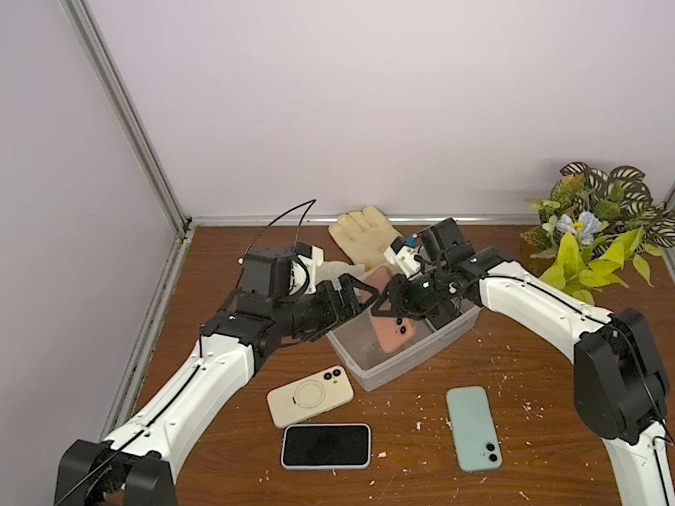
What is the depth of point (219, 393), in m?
0.549
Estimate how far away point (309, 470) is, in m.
0.854
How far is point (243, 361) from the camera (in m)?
0.583
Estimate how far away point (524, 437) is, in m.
0.894
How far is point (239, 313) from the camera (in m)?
0.672
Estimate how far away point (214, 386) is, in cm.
53.9
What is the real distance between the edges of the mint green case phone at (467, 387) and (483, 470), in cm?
14.8
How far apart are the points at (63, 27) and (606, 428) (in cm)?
103.1
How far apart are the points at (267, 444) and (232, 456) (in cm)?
6.1
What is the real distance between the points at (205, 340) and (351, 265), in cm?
57.1
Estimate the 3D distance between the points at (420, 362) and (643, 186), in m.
0.530
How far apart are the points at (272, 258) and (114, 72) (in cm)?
58.7
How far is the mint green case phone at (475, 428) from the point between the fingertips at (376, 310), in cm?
27.3
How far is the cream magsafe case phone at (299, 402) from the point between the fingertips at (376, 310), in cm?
22.1
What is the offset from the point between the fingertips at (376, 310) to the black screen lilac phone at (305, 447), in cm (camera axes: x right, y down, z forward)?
-12.4, 23.8, -3.4
